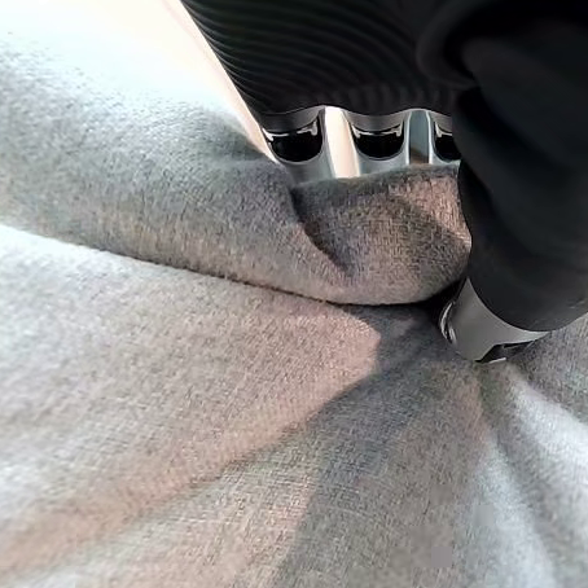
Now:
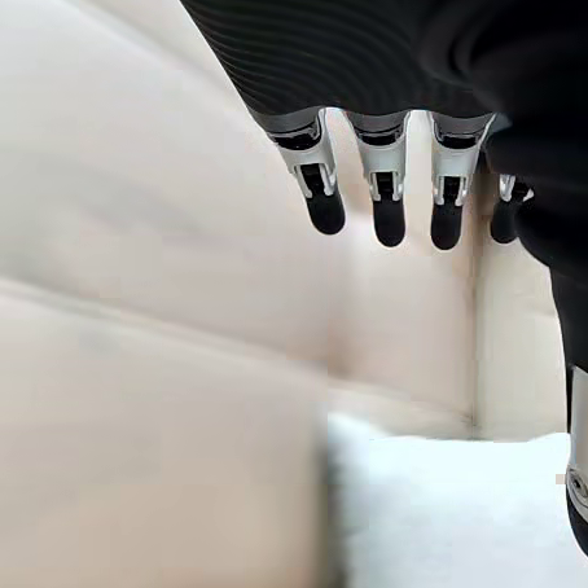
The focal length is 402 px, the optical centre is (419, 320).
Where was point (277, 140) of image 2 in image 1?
on the gripper
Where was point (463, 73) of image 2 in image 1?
on the gripper
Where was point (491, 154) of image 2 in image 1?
on the gripper
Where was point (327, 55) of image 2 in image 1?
on the gripper
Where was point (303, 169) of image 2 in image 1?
on the gripper
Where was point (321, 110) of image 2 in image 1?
on the gripper
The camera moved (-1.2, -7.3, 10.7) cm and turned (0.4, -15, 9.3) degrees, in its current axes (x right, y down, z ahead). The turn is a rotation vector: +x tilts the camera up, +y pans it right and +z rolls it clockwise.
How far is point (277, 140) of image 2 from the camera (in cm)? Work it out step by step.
Match in image 1: it moves with the camera, so can't triangulate
Estimated depth ≈ 13.1 cm
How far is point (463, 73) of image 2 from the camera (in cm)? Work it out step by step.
Match in image 1: it moves with the camera, so can't triangulate
Estimated depth ≈ 5.8 cm
